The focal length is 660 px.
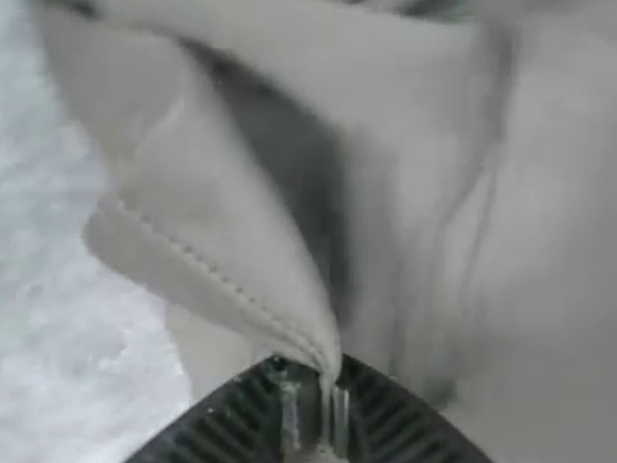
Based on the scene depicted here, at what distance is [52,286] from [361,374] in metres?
0.081

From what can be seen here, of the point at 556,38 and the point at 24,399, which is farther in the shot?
the point at 24,399

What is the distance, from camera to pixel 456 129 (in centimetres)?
14.1

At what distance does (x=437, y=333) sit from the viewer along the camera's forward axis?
15.9 centimetres

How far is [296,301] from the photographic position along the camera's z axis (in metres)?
0.119

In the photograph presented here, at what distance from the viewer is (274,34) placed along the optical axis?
13.2 cm

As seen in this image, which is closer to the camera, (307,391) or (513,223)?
(307,391)

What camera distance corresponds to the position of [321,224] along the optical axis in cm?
14.9

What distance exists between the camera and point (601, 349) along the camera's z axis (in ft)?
0.517

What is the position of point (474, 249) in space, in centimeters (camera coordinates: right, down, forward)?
(3.9, 0.4, 15.3)

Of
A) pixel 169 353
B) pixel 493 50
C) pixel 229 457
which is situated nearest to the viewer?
pixel 229 457

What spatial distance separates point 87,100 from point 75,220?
0.030 metres

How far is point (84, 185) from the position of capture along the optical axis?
0.495 feet

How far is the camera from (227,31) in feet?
0.437

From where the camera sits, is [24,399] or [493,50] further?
[24,399]

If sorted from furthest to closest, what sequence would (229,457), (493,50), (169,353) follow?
(169,353) → (493,50) → (229,457)

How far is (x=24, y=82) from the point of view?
144 mm

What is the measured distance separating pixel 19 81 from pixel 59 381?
72 mm

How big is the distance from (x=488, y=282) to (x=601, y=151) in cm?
3.9

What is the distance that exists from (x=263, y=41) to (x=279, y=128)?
0.060 ft

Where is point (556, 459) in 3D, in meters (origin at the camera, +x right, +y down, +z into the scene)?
(0.065, 0.060, 0.166)

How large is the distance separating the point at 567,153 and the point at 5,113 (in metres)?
0.122

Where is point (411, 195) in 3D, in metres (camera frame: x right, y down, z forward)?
(0.023, -0.008, 0.147)
